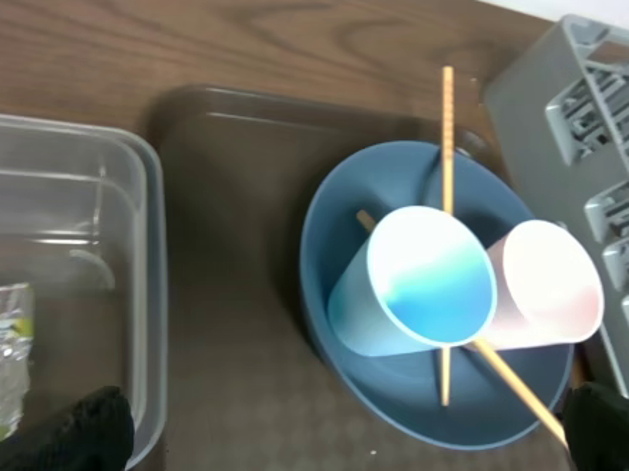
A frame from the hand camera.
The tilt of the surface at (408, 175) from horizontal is 62°.
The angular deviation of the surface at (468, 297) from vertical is 16°.
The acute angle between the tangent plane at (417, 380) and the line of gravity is 88°.
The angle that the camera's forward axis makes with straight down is 32°.
